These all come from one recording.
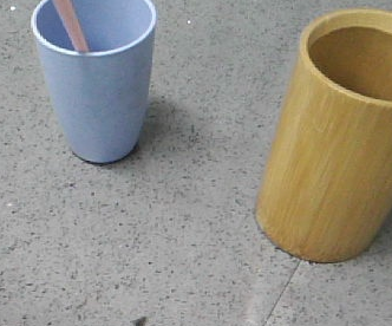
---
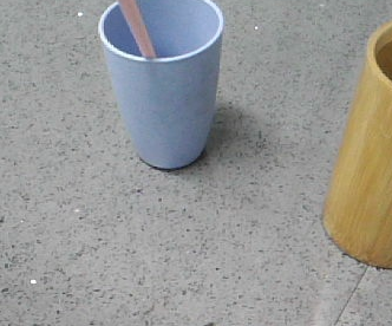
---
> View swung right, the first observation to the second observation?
No
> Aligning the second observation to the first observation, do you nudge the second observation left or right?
Left
